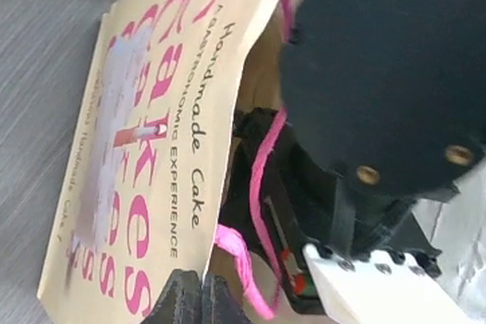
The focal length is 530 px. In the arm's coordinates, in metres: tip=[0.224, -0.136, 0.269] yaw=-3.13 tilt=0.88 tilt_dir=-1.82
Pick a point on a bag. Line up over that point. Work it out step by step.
Bag: at (138, 205)
Spot straight below the gripper: (96, 231)
Offset right in the picture ≈ -0.009 m (measured in the arm's xy plane; from this camera angle, the point appears right of the landing spot)
Offset up in the picture ≈ 0.022 m
Picture right, in the arm's axes = (cos(yaw), sin(yaw)) = (cos(-3.13), sin(-3.13)) = (-1.000, -0.012)
Picture up, in the arm's axes = (-sin(yaw), cos(yaw)) = (0.012, -1.000)
Move = offset right × picture right + offset up × picture up = -0.009 × (-1.000, -0.012) + 0.022 × (0.012, -1.000) = (0.009, -0.022) m
Goal = tip + move = (0.224, -0.136) + (0.009, -0.022) = (0.233, -0.158) m
Length of the move = √(0.009² + (-0.022)²) = 0.024 m
Lined up already (within 0.02 m)? 0.024 ≥ 0.02, so no
